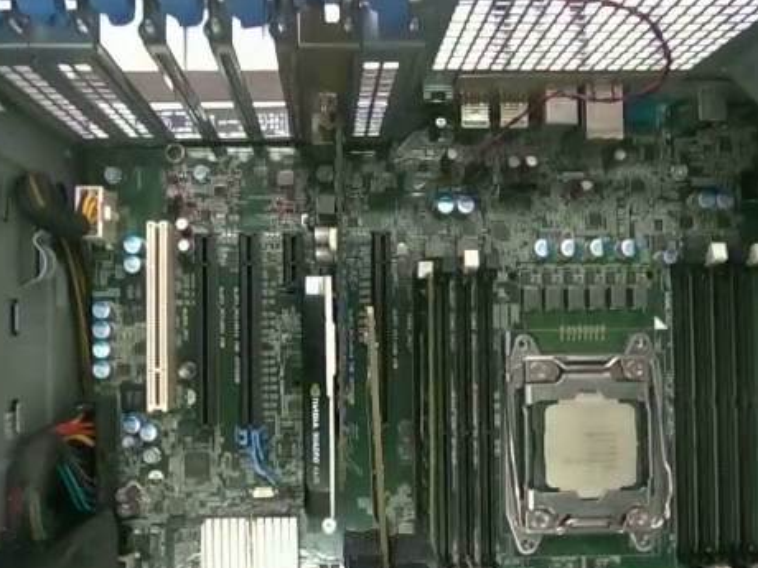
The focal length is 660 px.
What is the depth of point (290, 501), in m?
0.305
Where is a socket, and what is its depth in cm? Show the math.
Position in the image: (592, 453)
Endpoints: (586, 356), (591, 533)
Span in pixels = √((591 − 586)² + (533 − 356)²) = 177 px
Physical span ≈ 8.3 cm
Depth = focal length × physical span / span in pixels = 660 × 8.3 / 177 = 30.9 cm
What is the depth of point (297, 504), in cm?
30.5
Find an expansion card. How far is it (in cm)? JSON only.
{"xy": [317, 386], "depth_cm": 23.8}
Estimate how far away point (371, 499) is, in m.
0.312
